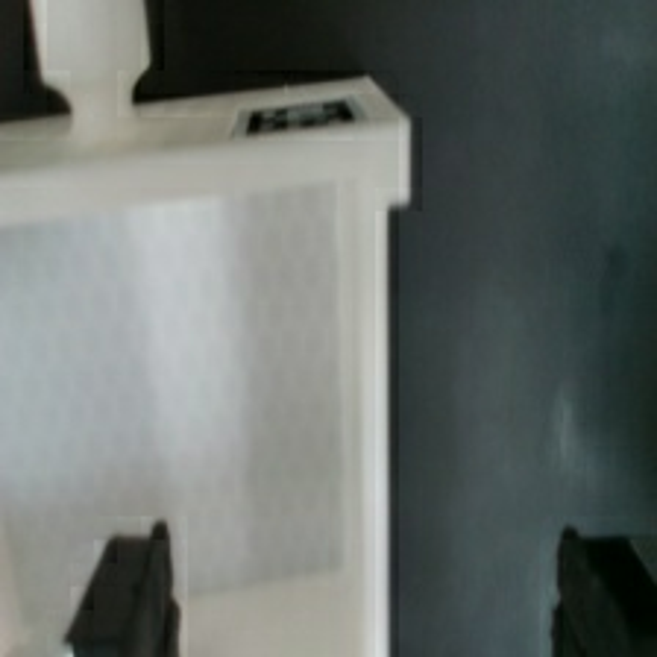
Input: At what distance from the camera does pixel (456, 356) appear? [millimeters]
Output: Approx. 134 mm
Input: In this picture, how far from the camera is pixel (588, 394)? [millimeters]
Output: Approx. 141 mm
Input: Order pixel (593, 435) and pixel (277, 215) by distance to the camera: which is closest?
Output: Pixel (277, 215)
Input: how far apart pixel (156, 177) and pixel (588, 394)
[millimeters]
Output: Approx. 127 mm
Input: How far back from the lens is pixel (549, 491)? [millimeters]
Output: Approx. 146 mm
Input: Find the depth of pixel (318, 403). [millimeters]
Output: Approx. 132 mm
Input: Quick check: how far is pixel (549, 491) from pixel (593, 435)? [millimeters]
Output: Approx. 16 mm
